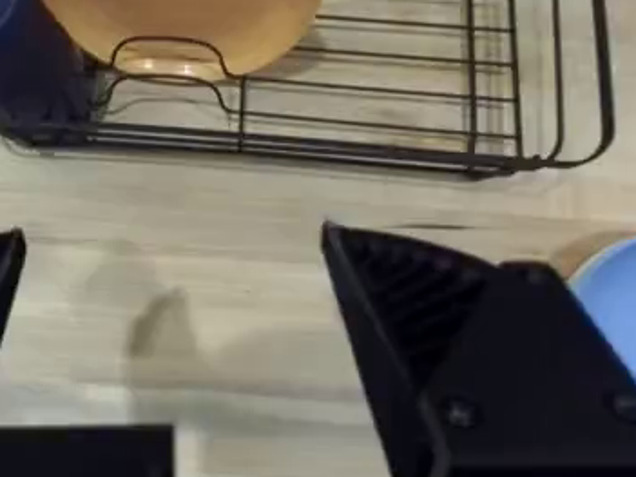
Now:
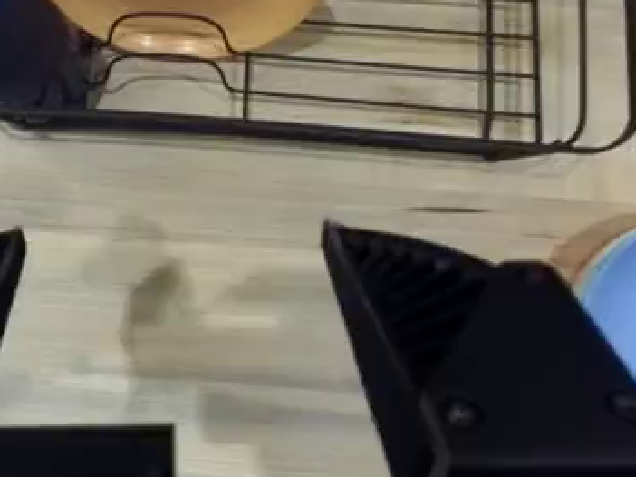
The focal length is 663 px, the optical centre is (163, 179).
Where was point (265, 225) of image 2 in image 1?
[260, 240]
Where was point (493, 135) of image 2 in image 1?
[478, 152]
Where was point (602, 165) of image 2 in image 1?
[581, 186]
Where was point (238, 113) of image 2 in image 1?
[234, 130]
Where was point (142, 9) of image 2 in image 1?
[144, 34]
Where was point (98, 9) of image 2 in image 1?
[102, 34]
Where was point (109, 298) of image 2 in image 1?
[109, 310]
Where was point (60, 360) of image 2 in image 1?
[61, 370]
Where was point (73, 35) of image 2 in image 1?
[78, 56]
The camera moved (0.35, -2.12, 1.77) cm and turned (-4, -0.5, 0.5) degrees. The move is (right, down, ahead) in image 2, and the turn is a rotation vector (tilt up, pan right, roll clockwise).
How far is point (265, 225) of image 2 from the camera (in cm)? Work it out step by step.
Same point in image 1: (260, 240)
Lens distortion: small
Corrected for the turn = (260, 240) rotated by (4, 0.5, -0.5) degrees = (266, 193)
Shift in y = 193 - 225 = -32 px
Pixels from centre = 193 - 179 = 14 px
Depth = (focal length · move down - pixels from centre · move ahead) / shift = (663 · (-2.12) - 14 · 1.77) / (-32) = (-1405.56 - 24.78) / (-32) = -1430.34 / (-32) = 44.7 cm
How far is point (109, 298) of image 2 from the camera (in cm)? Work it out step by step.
Same point in image 1: (109, 310)
Lens distortion: small
Corrected for the turn = (109, 310) rotated by (4, 0.5, -0.5) degrees = (116, 263)
Shift in y = 263 - 298 = -35 px
Pixels from centre = 263 - 179 = 84 px
Depth = (focal length · move down - pixels from centre · move ahead) / shift = (663 · (-2.12) - 84 · 1.77) / (-35) = (-1405.56 - 148.68) / (-35) = -1554.24 / (-35) = 44.4 cm
